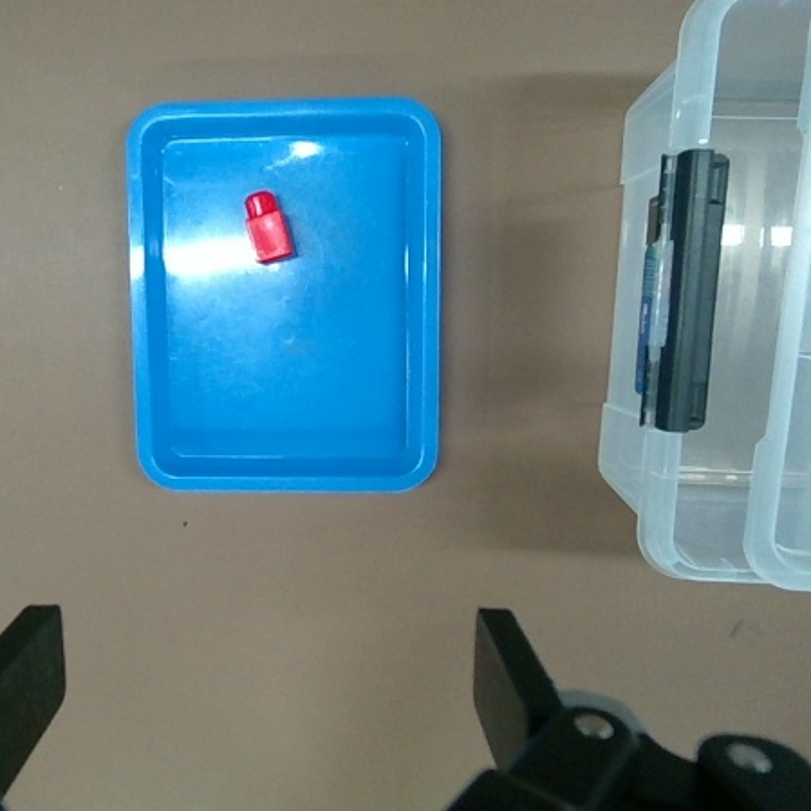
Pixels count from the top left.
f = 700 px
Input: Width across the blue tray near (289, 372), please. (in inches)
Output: It measures about 10.4 in.
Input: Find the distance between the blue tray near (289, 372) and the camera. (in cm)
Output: Its depth is about 63.5 cm.
